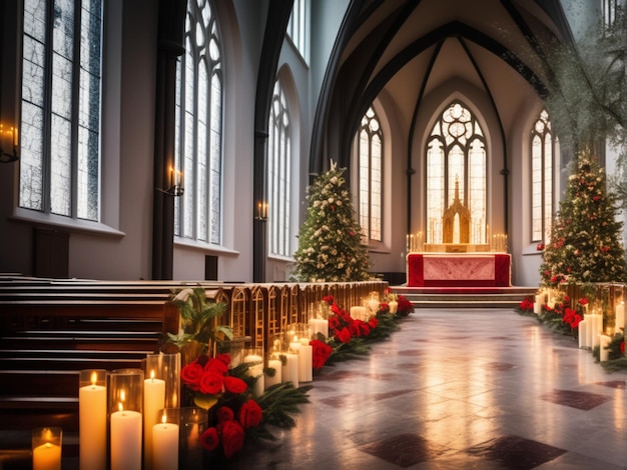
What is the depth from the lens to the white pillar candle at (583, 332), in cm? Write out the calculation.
Edges: (581, 320), (582, 348)
Physical span parallel to the image plane ≈ 34.5 cm
Apparent span = √((582 - 581)² + (348 - 320)²) = 28 px
Focal length ≈ 630 px
Depth = focal length · physical span / apparent span = 630 · 34.5 / 28 = 776.2 cm
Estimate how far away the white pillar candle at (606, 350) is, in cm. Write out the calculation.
Edges: (605, 334), (604, 361)
Physical span parallel to the image plane ≈ 27.2 cm
Apparent span = √((605 - 604)² + (361 - 334)²) = 27 px
Depth = focal length · physical span / apparent span = 630 · 27.2 / 27 = 634.7 cm
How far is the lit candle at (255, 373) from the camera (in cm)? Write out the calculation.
Edges: (250, 354), (262, 394)
Physical span parallel to the image plane ≈ 26.1 cm
Apparent span = √((262 - 250)² + (394 - 354)²) = 42 px
Depth = focal length · physical span / apparent span = 630 · 26.1 / 42 = 391.5 cm
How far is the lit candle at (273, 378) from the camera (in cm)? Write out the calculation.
Edges: (273, 359), (273, 385)
Physical span parallel to the image plane ≈ 18.5 cm
Apparent span = 385 - 359 = 26 px
Depth = focal length · physical span / apparent span = 630 · 18.5 / 26 = 448.3 cm
